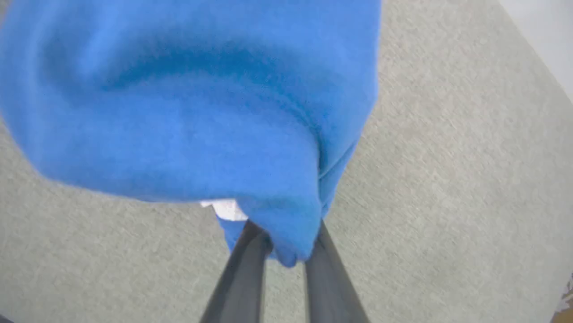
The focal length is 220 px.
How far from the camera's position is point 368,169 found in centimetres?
16.1

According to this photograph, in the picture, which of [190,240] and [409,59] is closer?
[190,240]

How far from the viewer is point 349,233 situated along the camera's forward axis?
16.0cm

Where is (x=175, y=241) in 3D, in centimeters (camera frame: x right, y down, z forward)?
(-7.3, 4.1, 14.2)

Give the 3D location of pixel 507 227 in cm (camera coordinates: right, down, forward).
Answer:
(20.1, 4.5, 19.2)

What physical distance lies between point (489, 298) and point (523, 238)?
66 millimetres

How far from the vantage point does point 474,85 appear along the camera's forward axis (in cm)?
18.5

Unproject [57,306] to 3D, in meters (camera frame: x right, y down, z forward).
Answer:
(-0.155, 0.086, 0.138)

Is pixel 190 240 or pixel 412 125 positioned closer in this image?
pixel 190 240

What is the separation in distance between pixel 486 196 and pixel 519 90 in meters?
0.112

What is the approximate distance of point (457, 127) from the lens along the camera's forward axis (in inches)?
7.04

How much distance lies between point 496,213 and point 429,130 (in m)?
0.102

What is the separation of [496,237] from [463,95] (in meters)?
0.129

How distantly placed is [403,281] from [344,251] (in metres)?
0.057

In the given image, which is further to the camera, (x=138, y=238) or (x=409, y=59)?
(x=409, y=59)

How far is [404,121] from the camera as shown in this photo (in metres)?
0.167

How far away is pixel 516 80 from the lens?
0.199m

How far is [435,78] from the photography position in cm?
17.5

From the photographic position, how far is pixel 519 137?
19.7 cm

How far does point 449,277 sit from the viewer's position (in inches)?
7.04

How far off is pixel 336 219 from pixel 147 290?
0.452 feet
